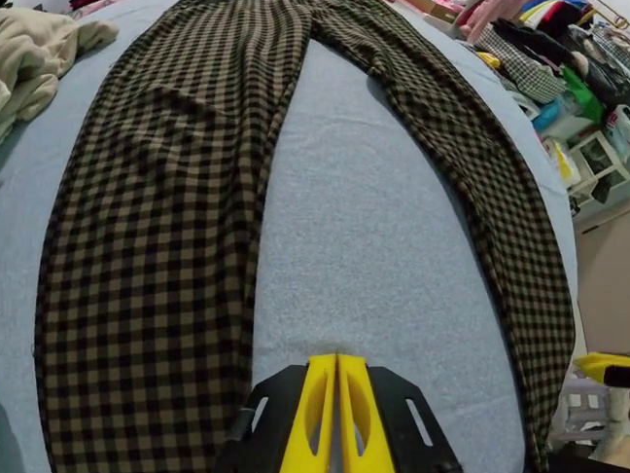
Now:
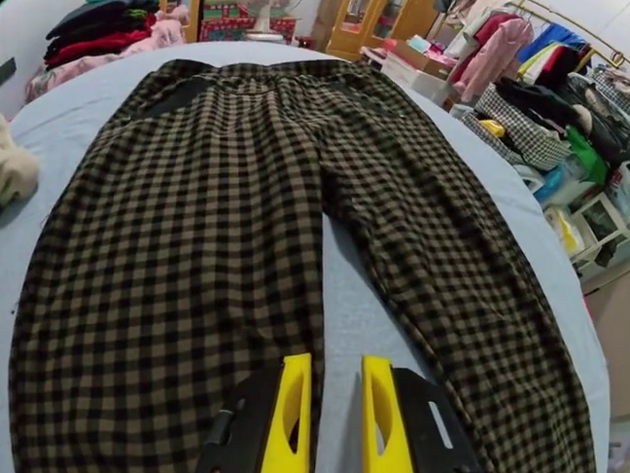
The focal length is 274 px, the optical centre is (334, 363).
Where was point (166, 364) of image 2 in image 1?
[211, 72]
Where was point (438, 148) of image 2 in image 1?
[404, 29]
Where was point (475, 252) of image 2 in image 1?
[421, 69]
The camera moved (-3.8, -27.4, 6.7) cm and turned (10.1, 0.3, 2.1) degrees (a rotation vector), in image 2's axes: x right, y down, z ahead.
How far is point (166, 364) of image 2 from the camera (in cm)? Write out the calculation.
Match in image 1: (211, 72)
Lens distortion: too large to triangulate
Estimated depth ≈ 15.6 cm
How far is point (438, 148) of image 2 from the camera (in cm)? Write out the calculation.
Match in image 1: (404, 29)
Lens distortion: too large to triangulate
Estimated depth ≈ 29.8 cm
